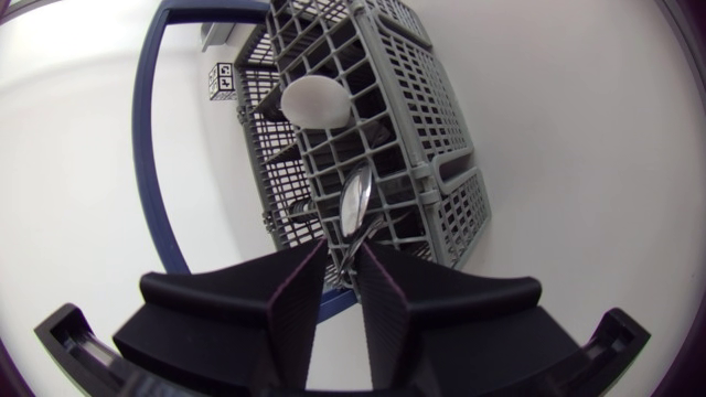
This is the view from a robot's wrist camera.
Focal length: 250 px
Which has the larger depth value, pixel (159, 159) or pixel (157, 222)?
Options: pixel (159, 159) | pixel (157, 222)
pixel (159, 159)

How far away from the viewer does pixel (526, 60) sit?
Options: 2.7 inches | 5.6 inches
5.6 inches

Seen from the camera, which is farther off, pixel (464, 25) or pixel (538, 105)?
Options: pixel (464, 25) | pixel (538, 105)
pixel (464, 25)

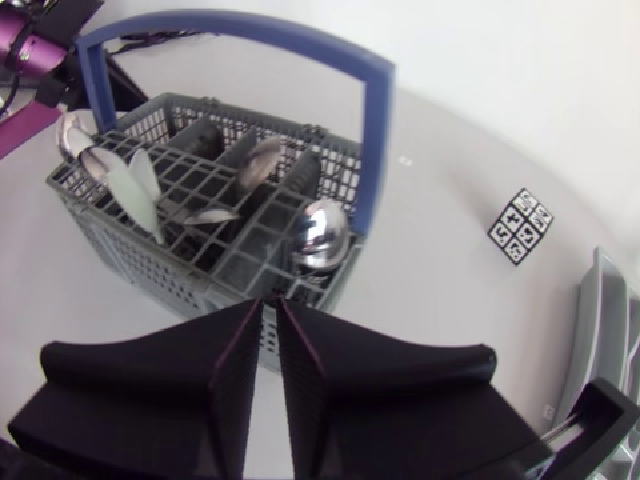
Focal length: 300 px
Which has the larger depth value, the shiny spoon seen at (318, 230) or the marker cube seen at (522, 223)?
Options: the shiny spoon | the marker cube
the marker cube

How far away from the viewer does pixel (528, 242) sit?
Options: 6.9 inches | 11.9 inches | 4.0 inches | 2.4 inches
11.9 inches

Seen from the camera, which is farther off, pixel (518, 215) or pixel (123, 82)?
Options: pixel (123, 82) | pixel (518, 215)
pixel (518, 215)

